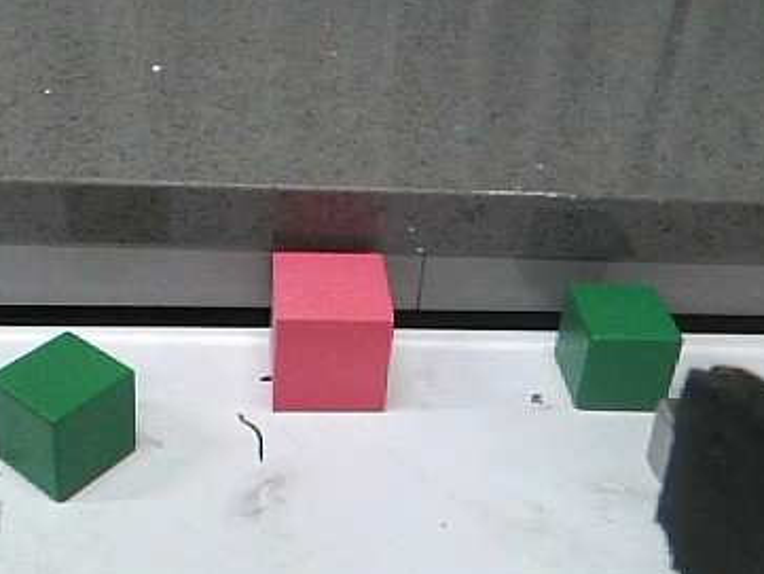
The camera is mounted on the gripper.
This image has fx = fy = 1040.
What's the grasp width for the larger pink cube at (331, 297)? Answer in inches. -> 2.3
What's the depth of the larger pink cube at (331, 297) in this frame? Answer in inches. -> 20.6
